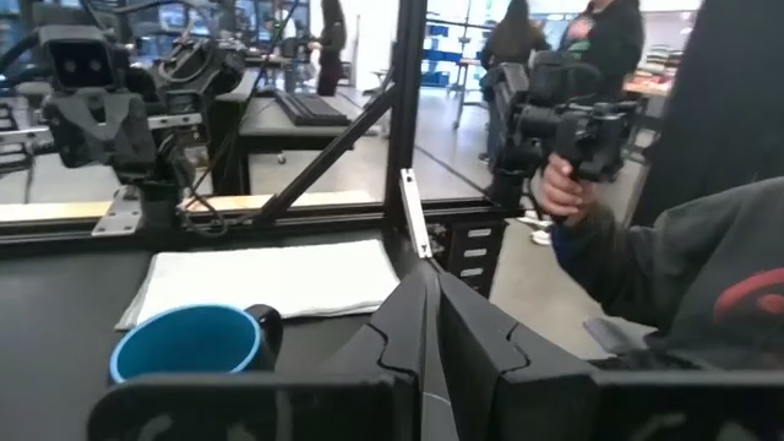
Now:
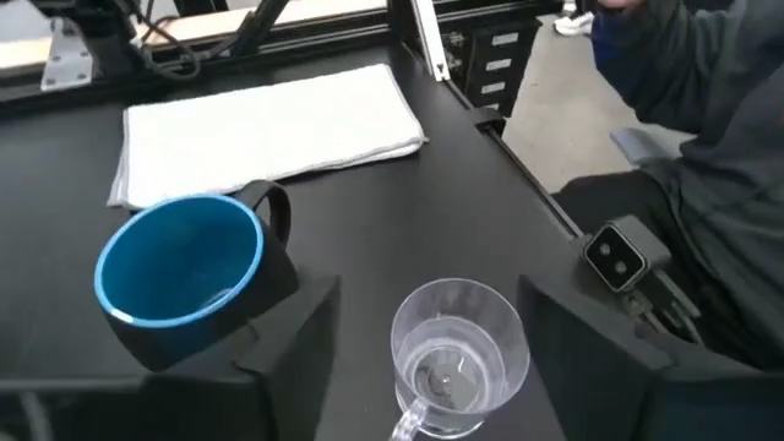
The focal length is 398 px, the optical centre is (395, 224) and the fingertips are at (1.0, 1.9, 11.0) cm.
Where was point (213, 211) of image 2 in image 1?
[220, 317]
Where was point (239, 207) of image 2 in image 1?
[243, 314]
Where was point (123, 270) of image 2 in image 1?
[136, 358]
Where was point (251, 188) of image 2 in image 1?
[254, 308]
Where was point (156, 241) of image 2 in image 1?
[168, 338]
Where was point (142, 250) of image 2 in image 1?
[156, 344]
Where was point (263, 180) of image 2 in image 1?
[265, 303]
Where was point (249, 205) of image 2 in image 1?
[251, 315]
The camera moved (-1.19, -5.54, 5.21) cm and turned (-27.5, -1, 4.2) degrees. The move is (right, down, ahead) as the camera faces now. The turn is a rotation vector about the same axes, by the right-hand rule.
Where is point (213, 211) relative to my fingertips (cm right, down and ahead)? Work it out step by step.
Same point in image 1: (220, 317)
Lens distortion: small
Corrected for the turn = (220, 317) rotated by (27.5, 1, -4.2) degrees = (229, 135)
Disparity in y = 135 - 211 = -76 px
Pixels from centre = 135 - 224 = -89 px
Depth = (focal length * move down - pixels from centre * move ahead) / disparity = (398 * (-5.54) - (-89) * 5.21) / (-76) = (-2204.92 - (-463.69)) / (-76) = -1741.23 / (-76) = 22.9 cm
Right of the camera = (x - centre x) * depth / focal length = (213 - 395) * 22.9 / 398 = -10.5 cm
Down from the camera = (y - centre y) * depth / focal length = (211 - 224) * 22.9 / 398 = -0.7 cm
From the fingertips = (right, down, depth) - fingertips = (-10.5, -0.7, 22.9) - (1.0, 1.9, 11.0) = (-11.5, -2.6, 11.9) cm
Would the fingertips close on that exact spot? no
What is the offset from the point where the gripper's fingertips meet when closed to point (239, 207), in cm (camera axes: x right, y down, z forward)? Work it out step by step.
Same point in image 1: (243, 314)
Lens distortion: small
Corrected for the turn = (243, 314) rotated by (27.5, 1, -4.2) degrees = (251, 130)
Disparity in y = 130 - 207 = -77 px
Pixels from centre = 130 - 224 = -94 px
Depth = (focal length * move down - pixels from centre * move ahead) / disparity = (398 * (-5.54) - (-94) * 5.21) / (-77) = (-2204.92 - (-489.74)) / (-77) = -1715.18 / (-77) = 22.3 cm
Right of the camera = (x - centre x) * depth / focal length = (239 - 395) * 22.3 / 398 = -8.7 cm
Down from the camera = (y - centre y) * depth / focal length = (207 - 224) * 22.3 / 398 = -1.0 cm
From the fingertips = (right, down, depth) - fingertips = (-8.7, -1.0, 22.3) - (1.0, 1.9, 11.0) = (-9.7, -2.9, 11.3) cm
Would the fingertips close on that exact spot? no
